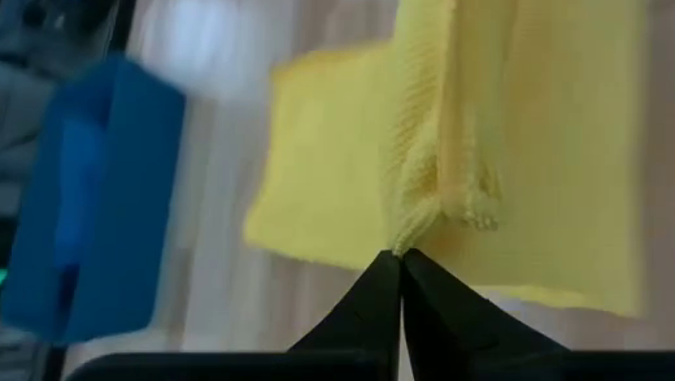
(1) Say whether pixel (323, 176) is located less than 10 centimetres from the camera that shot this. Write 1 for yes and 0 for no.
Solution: 0
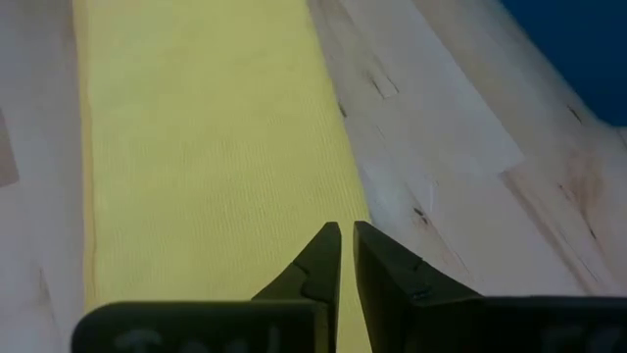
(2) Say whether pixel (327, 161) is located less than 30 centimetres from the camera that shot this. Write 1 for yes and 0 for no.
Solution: 1
